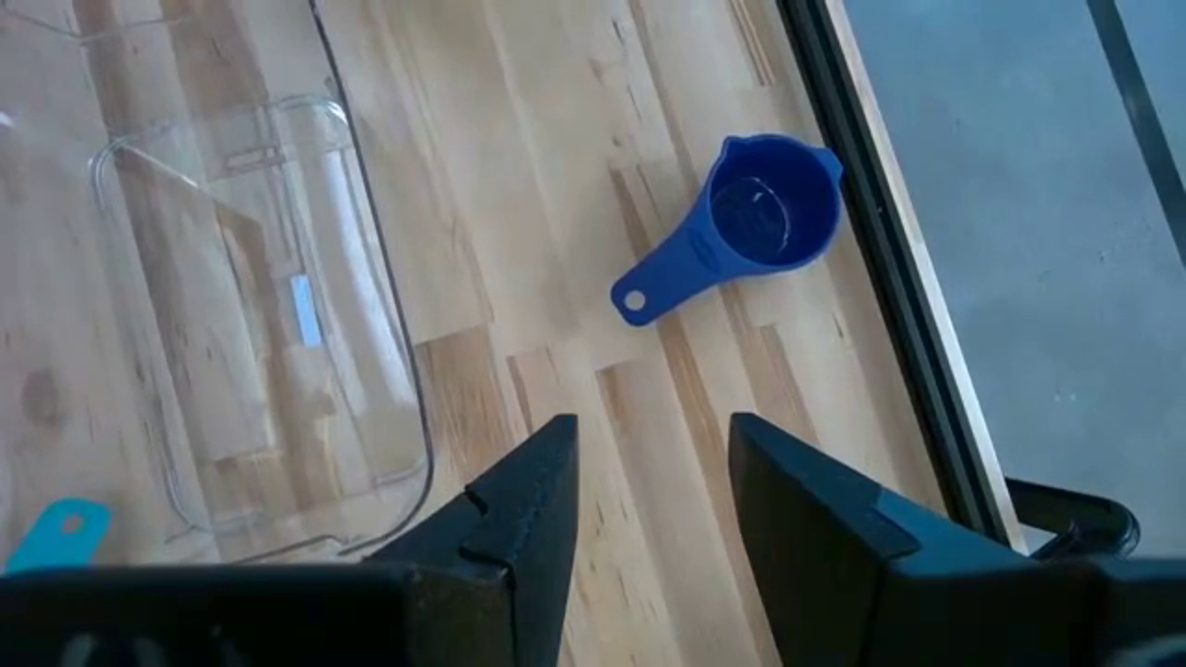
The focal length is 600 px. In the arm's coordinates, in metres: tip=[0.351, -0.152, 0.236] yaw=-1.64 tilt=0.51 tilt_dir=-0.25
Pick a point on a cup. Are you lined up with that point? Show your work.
Cup: at (755, 230)
Going straight down, the gripper lands at: (581, 424)
Offset right in the image ~ 0.105 m
Offset up in the image ~ 0.118 m
Image right, in the arm's axes = (cos(yaw), sin(yaw)) = (cos(-1.64), sin(-1.64)) = (-0.069, -0.998)
Image up, in the arm's axes = (-sin(yaw), cos(yaw)) = (0.998, -0.069)
Move = offset right * image right + offset up * image up = 0.105 * (-0.069, -0.998) + 0.118 * (0.998, -0.069) = (0.111, -0.113) m
Target = tip + move = (0.351, -0.152) + (0.111, -0.113) = (0.462, -0.265) m
Length of the move = sqrt(0.111**2 + (-0.113)**2) = 0.158 m
Lined up (within 0.02 m)? 0.158 >= 0.02, so no
